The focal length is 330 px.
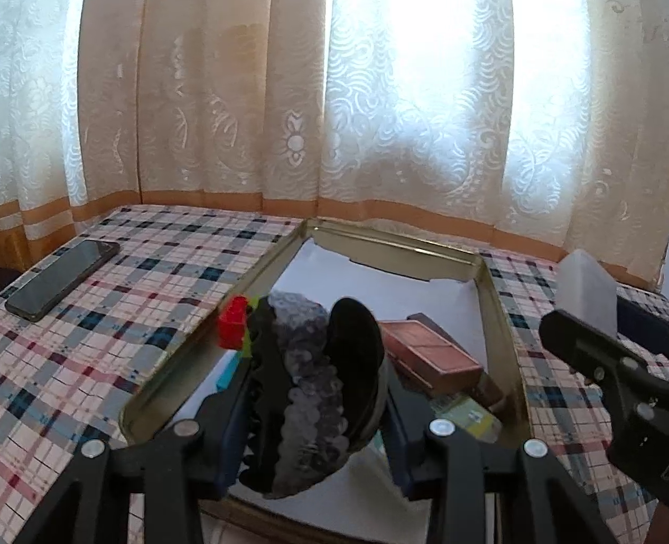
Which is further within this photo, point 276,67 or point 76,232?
point 76,232

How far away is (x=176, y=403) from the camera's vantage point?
15.3 cm

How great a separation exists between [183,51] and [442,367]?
505 millimetres

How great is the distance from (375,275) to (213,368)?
19.9 centimetres

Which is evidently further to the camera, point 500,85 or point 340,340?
point 500,85

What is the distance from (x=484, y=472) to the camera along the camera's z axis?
0.061m

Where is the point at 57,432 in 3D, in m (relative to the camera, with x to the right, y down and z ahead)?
(-0.177, 0.102, 0.130)

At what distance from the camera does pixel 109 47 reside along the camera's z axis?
0.321 m

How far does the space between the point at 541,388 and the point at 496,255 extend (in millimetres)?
272

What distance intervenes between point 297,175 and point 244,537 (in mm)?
432

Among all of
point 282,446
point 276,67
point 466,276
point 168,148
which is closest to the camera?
point 282,446

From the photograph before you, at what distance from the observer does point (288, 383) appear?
9.2cm

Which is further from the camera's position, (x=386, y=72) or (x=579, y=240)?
(x=579, y=240)

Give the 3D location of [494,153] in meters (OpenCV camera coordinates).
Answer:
(0.228, -0.169, 0.395)

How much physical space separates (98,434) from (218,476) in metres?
0.152

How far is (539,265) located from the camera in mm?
445

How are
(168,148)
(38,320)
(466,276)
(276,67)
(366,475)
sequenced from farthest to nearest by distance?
(168,148), (276,67), (466,276), (38,320), (366,475)

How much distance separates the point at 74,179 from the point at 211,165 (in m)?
0.269

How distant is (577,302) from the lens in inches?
4.40

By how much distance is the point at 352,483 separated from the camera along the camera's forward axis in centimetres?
14.5

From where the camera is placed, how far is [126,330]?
228mm

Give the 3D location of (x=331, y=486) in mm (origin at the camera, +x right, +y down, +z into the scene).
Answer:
(0, 111, 142)

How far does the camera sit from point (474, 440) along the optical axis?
0.069m
